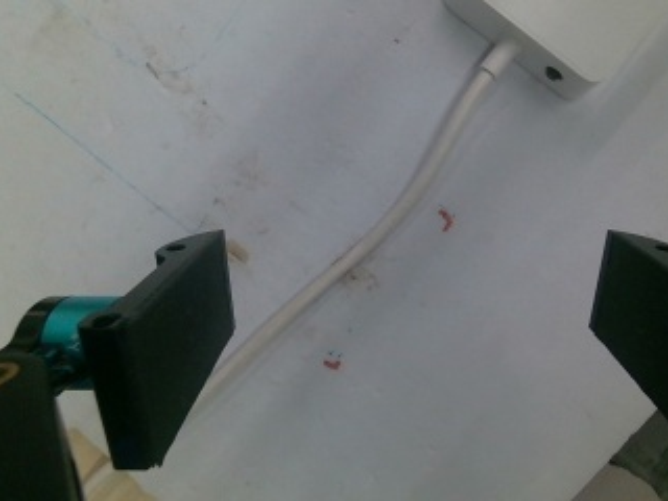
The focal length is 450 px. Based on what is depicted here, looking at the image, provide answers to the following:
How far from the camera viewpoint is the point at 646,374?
8.4 cm

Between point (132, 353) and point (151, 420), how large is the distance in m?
0.01

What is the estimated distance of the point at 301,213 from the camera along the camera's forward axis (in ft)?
0.78

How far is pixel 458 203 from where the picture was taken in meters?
0.22

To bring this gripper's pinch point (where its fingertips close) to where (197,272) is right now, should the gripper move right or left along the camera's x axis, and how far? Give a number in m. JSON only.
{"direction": "left", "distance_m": 0.046}

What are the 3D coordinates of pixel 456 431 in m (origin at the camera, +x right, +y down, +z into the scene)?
(0.064, 0.094, 0.231)

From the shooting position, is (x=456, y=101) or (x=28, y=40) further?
(x=28, y=40)

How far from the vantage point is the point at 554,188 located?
0.21 meters

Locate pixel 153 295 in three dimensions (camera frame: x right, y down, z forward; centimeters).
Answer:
(-3.0, 0.7, 7.8)

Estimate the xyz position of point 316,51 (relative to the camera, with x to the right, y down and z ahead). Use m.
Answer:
(-0.009, -0.101, 0.231)

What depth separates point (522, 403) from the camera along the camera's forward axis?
225mm

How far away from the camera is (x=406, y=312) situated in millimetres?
232

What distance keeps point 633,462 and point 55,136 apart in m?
0.35

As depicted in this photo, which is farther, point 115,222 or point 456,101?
point 115,222

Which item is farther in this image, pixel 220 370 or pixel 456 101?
pixel 220 370

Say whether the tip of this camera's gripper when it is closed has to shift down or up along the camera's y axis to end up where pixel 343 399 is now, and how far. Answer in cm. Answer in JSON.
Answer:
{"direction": "down", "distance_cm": 7.1}

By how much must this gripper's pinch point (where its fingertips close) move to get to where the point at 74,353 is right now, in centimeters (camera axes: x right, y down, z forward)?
(-6.1, 0.9, -3.6)

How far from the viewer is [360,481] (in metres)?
0.24

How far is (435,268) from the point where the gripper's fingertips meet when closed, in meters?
0.12

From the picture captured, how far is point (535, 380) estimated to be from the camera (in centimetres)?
22.3

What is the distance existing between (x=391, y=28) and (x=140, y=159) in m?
0.15

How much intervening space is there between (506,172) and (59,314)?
0.648 feet

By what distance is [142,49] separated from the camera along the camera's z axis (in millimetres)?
246

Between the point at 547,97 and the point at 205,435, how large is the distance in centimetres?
25.2

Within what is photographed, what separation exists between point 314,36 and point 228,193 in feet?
0.30
